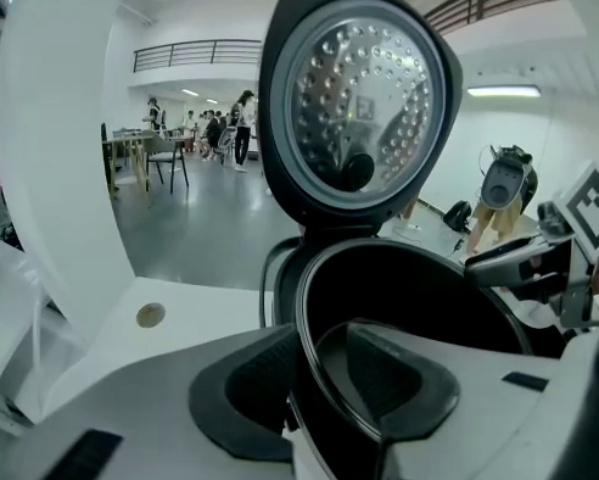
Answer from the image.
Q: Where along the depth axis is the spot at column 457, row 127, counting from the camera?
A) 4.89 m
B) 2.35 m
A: B) 2.35 m
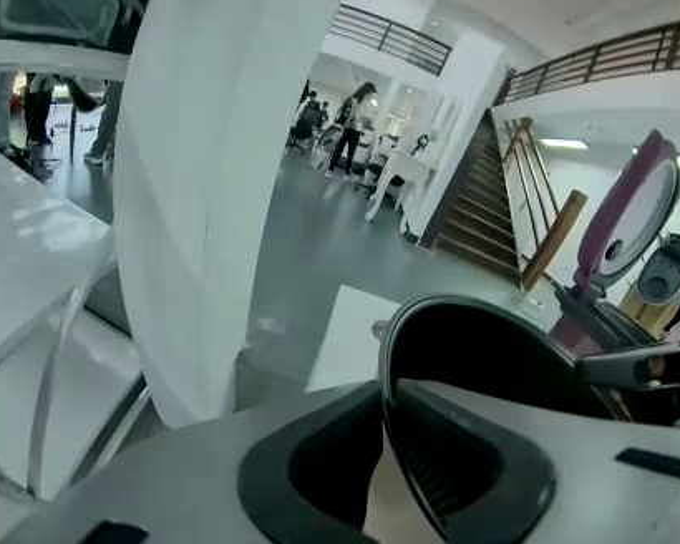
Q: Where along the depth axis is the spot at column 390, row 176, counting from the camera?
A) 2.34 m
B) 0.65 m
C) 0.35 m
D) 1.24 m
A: A) 2.34 m
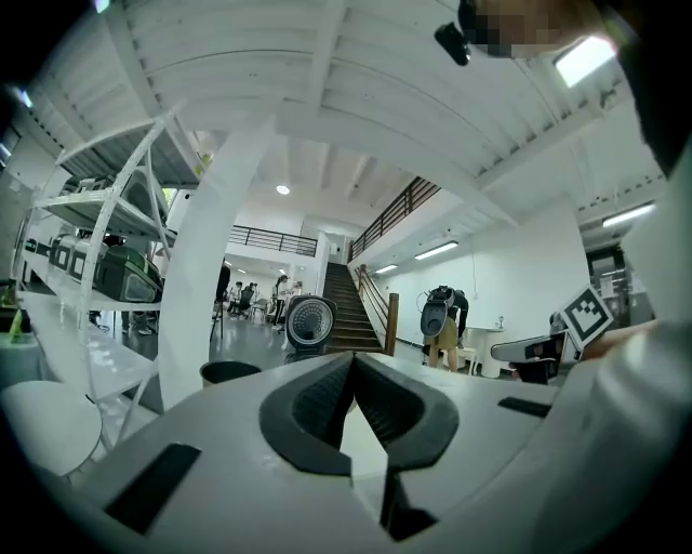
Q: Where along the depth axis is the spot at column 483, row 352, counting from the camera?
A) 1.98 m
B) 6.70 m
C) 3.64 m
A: A) 1.98 m
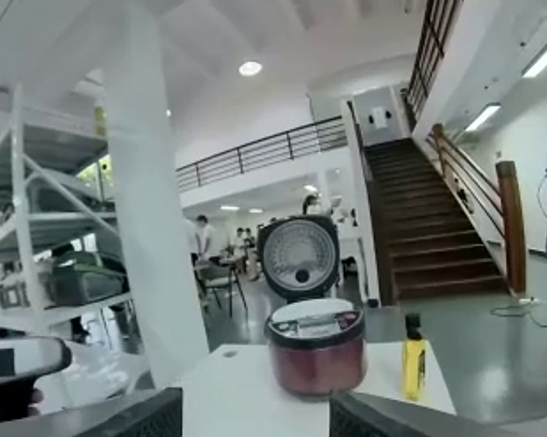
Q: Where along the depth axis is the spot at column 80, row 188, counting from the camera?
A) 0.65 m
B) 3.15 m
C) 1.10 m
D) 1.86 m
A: C) 1.10 m
